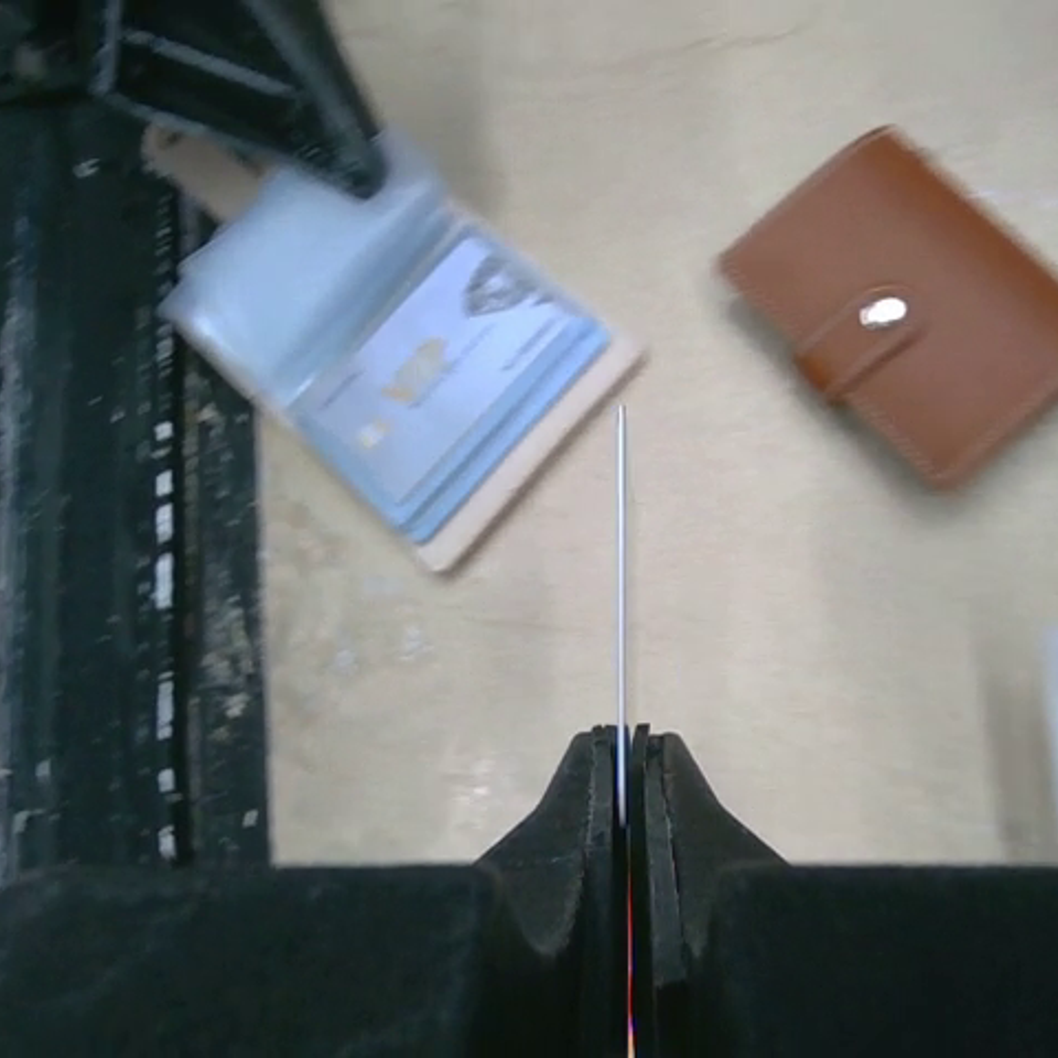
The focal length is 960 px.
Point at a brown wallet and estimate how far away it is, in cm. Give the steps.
Location: (942, 336)
Edges: (796, 188), (1028, 421)
Size in pixels = sqrt((1028 - 796)^2 + (421 - 188)^2) = 329 px
Physical size: about 10.4 cm
Distance from the camera = focal length * physical size / size in pixels = 960 * 10.4 / 329 = 30.3 cm
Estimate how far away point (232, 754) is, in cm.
32.8
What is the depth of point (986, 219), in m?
0.299
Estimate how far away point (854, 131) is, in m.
0.330
